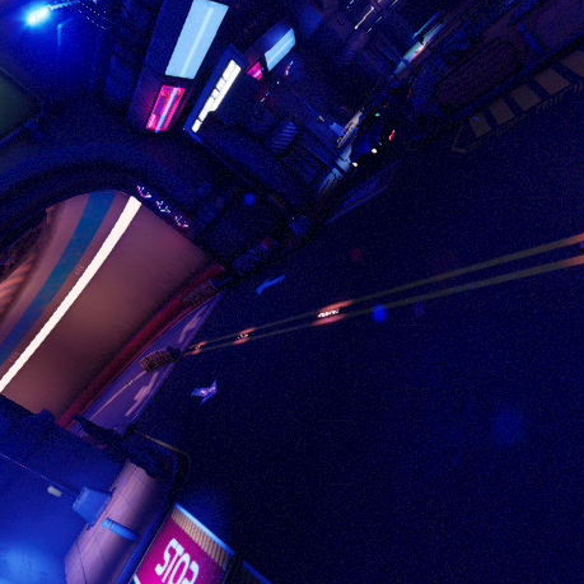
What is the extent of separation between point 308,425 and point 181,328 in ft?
76.1

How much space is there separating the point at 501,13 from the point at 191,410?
875 inches

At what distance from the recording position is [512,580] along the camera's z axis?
4.50m

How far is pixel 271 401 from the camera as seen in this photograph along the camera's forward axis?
1152cm

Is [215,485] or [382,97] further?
[382,97]

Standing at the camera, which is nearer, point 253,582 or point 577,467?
point 577,467

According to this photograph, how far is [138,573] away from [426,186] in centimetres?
1326

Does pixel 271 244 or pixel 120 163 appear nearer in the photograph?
pixel 271 244

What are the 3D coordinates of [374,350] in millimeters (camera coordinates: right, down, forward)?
(1824, 1231, 9036)

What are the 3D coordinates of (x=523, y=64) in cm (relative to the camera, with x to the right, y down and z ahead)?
(710, -699, 1154)

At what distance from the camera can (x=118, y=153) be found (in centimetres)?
2185

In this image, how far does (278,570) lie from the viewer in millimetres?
7407

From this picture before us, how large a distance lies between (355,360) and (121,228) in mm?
27974

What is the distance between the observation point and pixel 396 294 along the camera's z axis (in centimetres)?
973

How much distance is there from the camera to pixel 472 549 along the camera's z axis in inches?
197

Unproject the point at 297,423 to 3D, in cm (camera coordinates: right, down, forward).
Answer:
(14, 296, 978)

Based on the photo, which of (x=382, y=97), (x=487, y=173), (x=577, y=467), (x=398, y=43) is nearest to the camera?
(x=577, y=467)

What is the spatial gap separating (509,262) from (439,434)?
332 centimetres

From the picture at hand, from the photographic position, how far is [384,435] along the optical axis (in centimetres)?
724

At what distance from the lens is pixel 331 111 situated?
3077 cm

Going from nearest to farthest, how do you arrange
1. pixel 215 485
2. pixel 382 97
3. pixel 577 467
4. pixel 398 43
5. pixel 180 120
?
pixel 577 467 → pixel 215 485 → pixel 382 97 → pixel 180 120 → pixel 398 43

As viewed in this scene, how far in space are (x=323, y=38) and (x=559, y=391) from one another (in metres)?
31.9

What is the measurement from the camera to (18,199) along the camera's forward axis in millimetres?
20672
